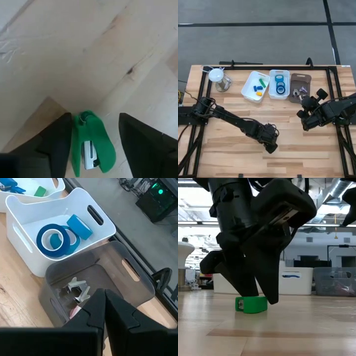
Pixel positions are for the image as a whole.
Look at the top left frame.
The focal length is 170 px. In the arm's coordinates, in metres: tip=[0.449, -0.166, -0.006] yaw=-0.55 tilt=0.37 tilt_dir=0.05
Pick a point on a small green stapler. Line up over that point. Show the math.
Small green stapler: at (92, 147)
Going straight down, the gripper lands at: (96, 119)
Offset right in the image ≈ -0.007 m
Offset up in the image ≈ -0.014 m
Image right, in the arm's axes = (cos(yaw), sin(yaw)) = (cos(-0.55), sin(-0.55)) = (0.853, -0.523)
Image up, in the arm's axes = (-sin(yaw), cos(yaw)) = (0.523, 0.853)
Move = offset right × image right + offset up × image up = -0.007 × (0.853, -0.523) + (-0.014) × (0.523, 0.853) = (-0.013, -0.008) m
New position = tip + move = (0.449, -0.166) + (-0.013, -0.008) = (0.436, -0.174) m
Distance to move = √((-0.013)² + (-0.008)²) = 0.015 m
Already lined up (within 0.02 m)? 0.015 < 0.02, so yes
